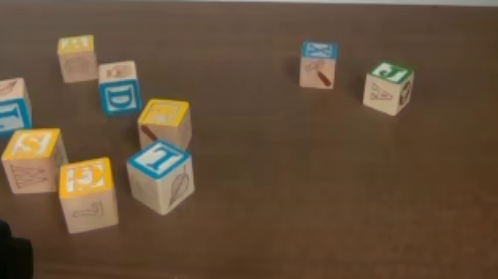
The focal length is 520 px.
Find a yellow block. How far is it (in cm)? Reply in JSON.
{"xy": [86, 176], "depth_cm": 31.5}
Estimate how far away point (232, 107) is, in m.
0.438
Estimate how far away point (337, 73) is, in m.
0.488
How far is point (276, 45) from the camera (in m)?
0.536
